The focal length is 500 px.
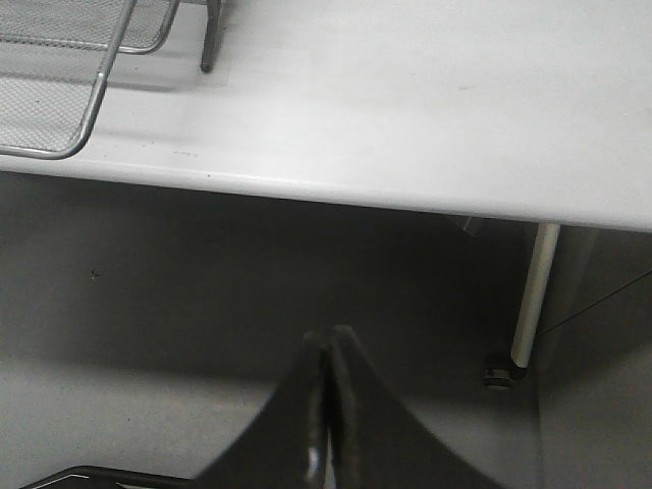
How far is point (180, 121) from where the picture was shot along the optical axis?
44.8 cm

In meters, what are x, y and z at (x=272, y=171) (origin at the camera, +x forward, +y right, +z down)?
(0.431, -0.043, -0.053)

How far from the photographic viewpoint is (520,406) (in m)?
1.060

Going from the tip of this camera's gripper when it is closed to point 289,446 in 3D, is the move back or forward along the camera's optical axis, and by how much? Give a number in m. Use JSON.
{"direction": "back", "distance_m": 0.048}

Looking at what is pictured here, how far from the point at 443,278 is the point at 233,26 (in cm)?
83.7

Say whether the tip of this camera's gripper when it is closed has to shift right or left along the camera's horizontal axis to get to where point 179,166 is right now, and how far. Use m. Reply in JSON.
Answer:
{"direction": "left", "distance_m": 0.125}

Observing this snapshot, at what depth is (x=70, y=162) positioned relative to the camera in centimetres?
42.9

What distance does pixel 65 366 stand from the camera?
107.9 centimetres

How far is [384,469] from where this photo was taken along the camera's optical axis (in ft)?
0.204

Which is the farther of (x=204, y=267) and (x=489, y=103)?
(x=204, y=267)

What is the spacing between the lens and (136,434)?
1026 millimetres

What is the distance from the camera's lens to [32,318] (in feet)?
3.682

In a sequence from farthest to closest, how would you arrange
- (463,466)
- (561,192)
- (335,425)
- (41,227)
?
(41,227) > (561,192) > (335,425) > (463,466)

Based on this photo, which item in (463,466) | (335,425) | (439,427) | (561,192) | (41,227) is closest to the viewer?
(463,466)

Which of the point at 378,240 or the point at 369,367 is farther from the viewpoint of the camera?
the point at 378,240

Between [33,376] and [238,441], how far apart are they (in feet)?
3.914

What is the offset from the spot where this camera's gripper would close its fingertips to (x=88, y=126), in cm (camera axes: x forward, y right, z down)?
(20.3, -15.1, -9.9)

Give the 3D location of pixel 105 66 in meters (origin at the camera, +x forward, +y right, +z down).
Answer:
(0.323, -0.139, -0.106)

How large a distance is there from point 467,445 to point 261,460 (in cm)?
108.9

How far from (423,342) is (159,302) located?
60.1 cm

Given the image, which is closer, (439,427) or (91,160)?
(91,160)

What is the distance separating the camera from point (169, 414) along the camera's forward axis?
104.5 cm

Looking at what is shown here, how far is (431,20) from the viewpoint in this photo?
0.510 meters

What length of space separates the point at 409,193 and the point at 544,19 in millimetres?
254

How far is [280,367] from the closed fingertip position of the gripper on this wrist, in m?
1.015

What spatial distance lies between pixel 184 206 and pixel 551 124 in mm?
952

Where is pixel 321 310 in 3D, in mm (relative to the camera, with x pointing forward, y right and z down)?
(1145, -3, 177)
